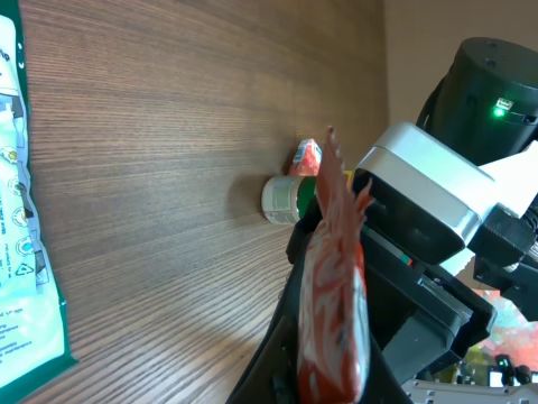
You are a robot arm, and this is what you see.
Operator: In which direction and by how much should the end effector translate sideways to align with the green packet near [17, 351]?
(1) right by 8.1 in
(2) left by 8.1 in
Robot: 2
Operator: Determine the axial distance between the fingertips and the green packet near [17, 351].
(1) 4.0 in
(2) 8.2 in
Robot: 1
Operator: my fingertips and the red packet near [334, 332]: how far apart?
(1) 1.1 in
(2) 2.1 in
Robot: 1
Operator: To aim at the green packet near [17, 351], must I shift up or down in what my camera sees?
(1) up
(2) down
Robot: 2
